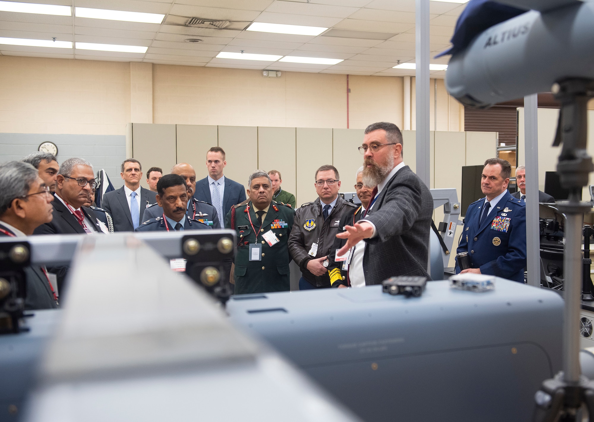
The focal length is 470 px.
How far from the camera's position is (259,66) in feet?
26.3

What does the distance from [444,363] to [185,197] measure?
209cm

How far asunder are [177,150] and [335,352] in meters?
6.11

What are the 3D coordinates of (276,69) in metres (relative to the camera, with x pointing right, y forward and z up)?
(-0.37, 8.27, 2.48)

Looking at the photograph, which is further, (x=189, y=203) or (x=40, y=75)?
(x=40, y=75)

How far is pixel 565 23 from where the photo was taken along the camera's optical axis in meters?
0.62

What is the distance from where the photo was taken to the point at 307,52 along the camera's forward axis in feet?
23.5

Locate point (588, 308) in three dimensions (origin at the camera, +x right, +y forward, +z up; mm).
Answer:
(1708, 2760, -573)

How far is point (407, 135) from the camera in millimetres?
7523

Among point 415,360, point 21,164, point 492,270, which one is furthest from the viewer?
point 492,270

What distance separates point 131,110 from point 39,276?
6654mm

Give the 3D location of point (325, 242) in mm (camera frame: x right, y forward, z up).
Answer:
(184, 3023, -202)

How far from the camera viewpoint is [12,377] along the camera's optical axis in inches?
23.4

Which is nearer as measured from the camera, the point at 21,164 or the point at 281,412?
the point at 281,412

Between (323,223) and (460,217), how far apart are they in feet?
14.9

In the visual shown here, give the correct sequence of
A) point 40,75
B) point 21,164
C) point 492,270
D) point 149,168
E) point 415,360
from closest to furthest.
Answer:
point 415,360
point 21,164
point 492,270
point 149,168
point 40,75

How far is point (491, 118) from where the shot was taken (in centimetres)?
908

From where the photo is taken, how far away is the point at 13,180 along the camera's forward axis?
1.53m

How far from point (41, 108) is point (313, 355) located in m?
7.75

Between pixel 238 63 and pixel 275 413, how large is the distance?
7.99 meters

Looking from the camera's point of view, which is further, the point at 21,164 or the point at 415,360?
the point at 21,164

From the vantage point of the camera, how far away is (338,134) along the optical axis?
718cm

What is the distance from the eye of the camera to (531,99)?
220cm
